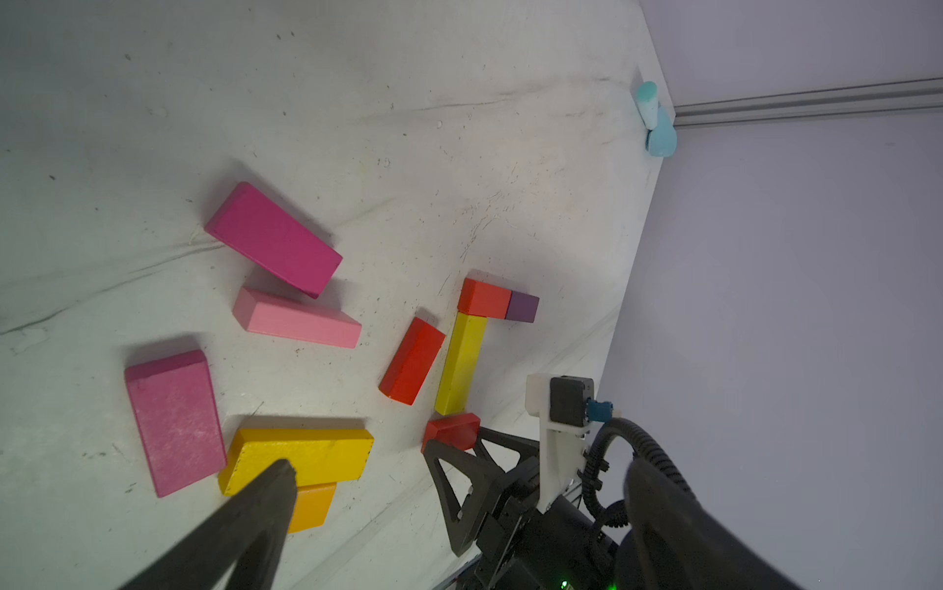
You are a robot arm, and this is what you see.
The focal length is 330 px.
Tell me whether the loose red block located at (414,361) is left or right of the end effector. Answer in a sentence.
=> Relative to the end effector, the loose red block located at (414,361) falls on the left.
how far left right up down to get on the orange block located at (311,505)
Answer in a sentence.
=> Aiming the tool tip at the orange block located at (311,505) without moving forward requires 10.1 centimeters to the left and 12.9 centimeters down.
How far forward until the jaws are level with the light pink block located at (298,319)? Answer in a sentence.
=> To be level with the light pink block located at (298,319), the gripper must still advance 8.6 centimeters.
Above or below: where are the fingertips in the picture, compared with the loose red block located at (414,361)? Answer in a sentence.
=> In the picture, the fingertips are below the loose red block located at (414,361).
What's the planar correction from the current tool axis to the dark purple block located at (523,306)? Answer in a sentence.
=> Aligning the claw with the dark purple block located at (523,306) in the gripper's own frame takes 6.5 centimeters to the right and 8.9 centimeters down.
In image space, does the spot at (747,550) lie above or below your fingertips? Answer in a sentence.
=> The spot at (747,550) appears below the fingertips in the image.
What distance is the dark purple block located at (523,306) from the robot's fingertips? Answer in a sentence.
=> Measured from the fingertips, the dark purple block located at (523,306) is 27.5 centimeters away.
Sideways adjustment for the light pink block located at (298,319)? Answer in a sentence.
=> To line the gripper up with the light pink block located at (298,319), it needs to move 8.6 centimeters to the left.
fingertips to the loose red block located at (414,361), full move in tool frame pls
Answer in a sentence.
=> The hand-frame displacement from the fingertips to the loose red block located at (414,361) is 3.8 centimeters to the left, 7.5 centimeters down and 14.7 centimeters forward.
